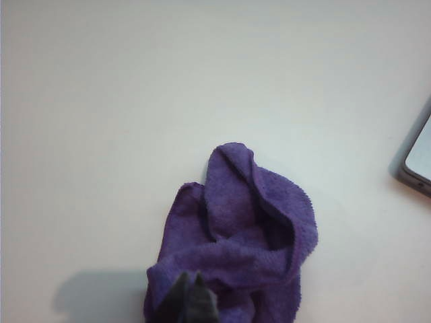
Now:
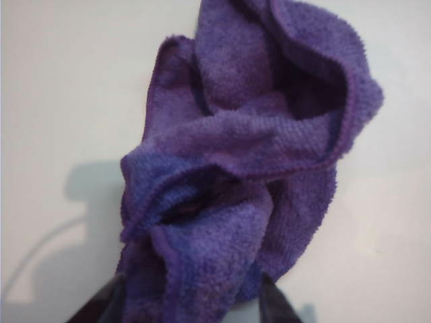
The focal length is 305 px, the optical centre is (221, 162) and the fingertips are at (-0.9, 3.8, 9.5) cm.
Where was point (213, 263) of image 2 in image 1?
out of view
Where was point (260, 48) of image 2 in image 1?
[247, 199]
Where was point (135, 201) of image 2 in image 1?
[159, 303]
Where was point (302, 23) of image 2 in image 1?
[271, 186]
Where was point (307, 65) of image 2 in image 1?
[273, 214]
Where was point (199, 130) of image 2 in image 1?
[206, 252]
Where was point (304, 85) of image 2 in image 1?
[273, 225]
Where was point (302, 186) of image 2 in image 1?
[276, 296]
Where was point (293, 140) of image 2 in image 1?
[265, 264]
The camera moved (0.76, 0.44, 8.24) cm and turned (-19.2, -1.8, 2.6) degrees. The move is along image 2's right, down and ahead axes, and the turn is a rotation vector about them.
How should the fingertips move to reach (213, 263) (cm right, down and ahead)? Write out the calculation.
In image 1: out of view, so can't triangulate
Depth ≈ 10.7 cm
Right of the camera = (x − centre x) × depth ÷ focal length = (213 − 221) × 10.7 ÷ 305 = -0.3 cm
Down from the camera = (y − centre y) × depth ÷ focal length = (263 − 162) × 10.7 ÷ 305 = 3.5 cm
From the fingertips = (right, down, depth) − fingertips = (-0.3, 3.5, 10.7) − (-0.9, 3.8, 9.5) = (0.6, -0.3, 1.2) cm
Is that point where the fingertips would close? maybe
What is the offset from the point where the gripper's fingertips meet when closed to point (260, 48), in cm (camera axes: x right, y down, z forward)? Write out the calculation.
In image 1: (247, 199)
Lens distortion: small
With the camera's turn undone = (247, 199) rotated by (19.2, 1.8, -2.6) degrees = (257, 94)
Parallax in y = 94 − 48 = 46 px
Pixels from centre = 94 − 162 = -68 px
Depth = (focal length × move down − pixels from centre × move ahead) ÷ parallax = (305 × 0.44 − (-68) × 8.24) ÷ 46 = (134.2 − (-560.32)) ÷ 46 = 694.52 ÷ 46 = 15.1 cm
Right of the camera = (x − centre x) × depth ÷ focal length = (260 − 221) × 15.1 ÷ 305 = 1.9 cm
Down from the camera = (y − centre y) × depth ÷ focal length = (48 − 162) × 15.1 ÷ 305 = -5.6 cm
From the fingertips = (right, down, depth) − fingertips = (1.9, -5.6, 15.1) − (-0.9, 3.8, 9.5) = (2.8, -9.4, 5.6) cm
Is that point where the fingertips would close? no
